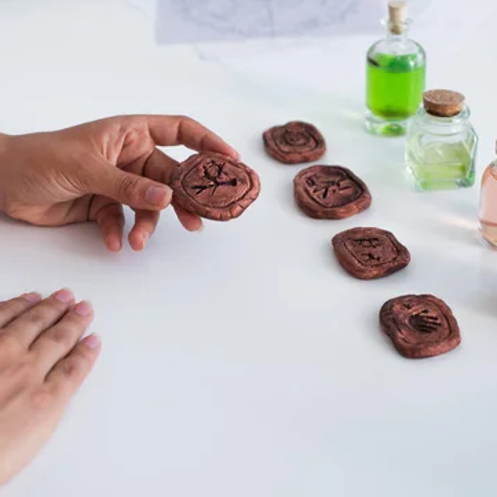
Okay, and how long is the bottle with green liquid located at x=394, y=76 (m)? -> 0.089
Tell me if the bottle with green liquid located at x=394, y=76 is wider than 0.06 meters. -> no
